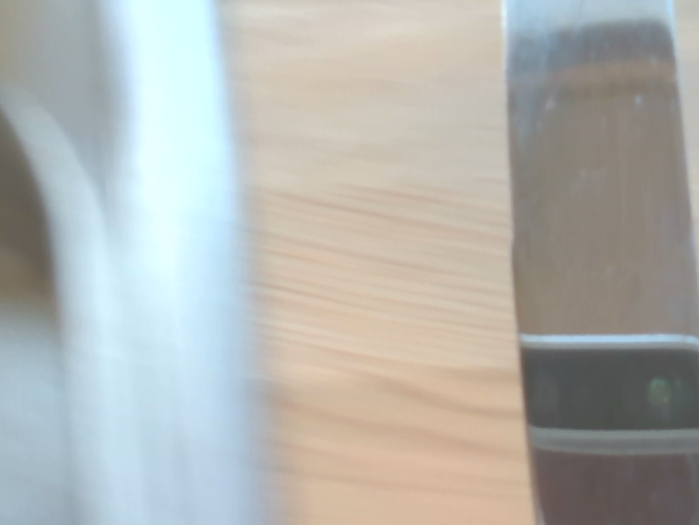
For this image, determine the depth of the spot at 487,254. 0.311 m
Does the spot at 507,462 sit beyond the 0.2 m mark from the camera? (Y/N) Y
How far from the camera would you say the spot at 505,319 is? 0.307 m
